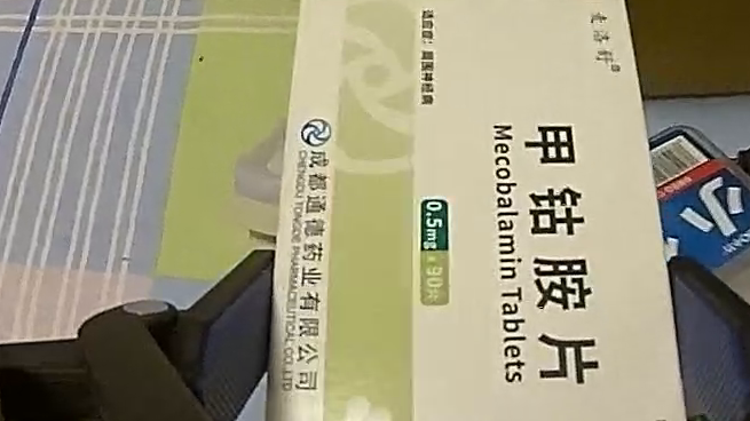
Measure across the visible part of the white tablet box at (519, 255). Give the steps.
True size ≈ 5.9 cm
Opposite edges: (277, 245), (665, 262)
Apparent size = √((665 − 277)² + (262 − 245)²) = 388 px
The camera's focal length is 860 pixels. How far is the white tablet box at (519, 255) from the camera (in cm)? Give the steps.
Depth = focal length × true size / apparent size = 860 × 5.9 / 388 = 13.1 cm
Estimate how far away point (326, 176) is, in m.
0.132
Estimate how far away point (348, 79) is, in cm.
14.2
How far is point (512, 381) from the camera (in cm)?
11.6
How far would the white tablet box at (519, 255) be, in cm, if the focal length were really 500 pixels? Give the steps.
Depth = focal length × true size / apparent size = 500 × 5.9 / 388 = 7.6 cm
